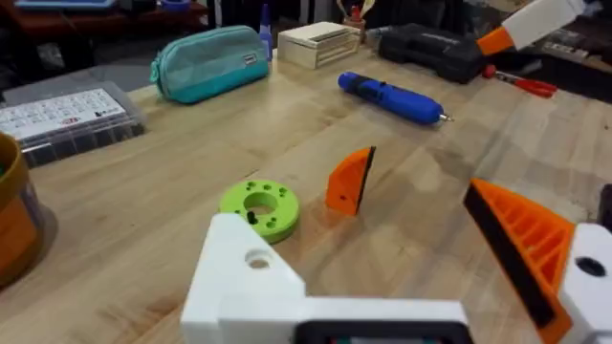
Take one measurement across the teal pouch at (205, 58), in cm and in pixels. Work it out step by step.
Real span: about 10.3 cm
Opposite edges: (197, 34), (217, 93)
Span in pixels = sqrt((217 - 197)^2 + (93 - 34)^2) = 62 px
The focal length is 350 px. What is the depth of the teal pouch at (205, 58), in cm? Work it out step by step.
Depth = focal length * real span / span in pixels = 350 * 10.3 / 62 = 58.1 cm
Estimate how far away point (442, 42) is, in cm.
82.4
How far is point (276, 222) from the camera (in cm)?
37.2
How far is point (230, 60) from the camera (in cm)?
64.9
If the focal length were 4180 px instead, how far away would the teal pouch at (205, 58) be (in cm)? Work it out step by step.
Depth = focal length * real span / span in pixels = 4180 * 10.3 / 62 = 694.4 cm
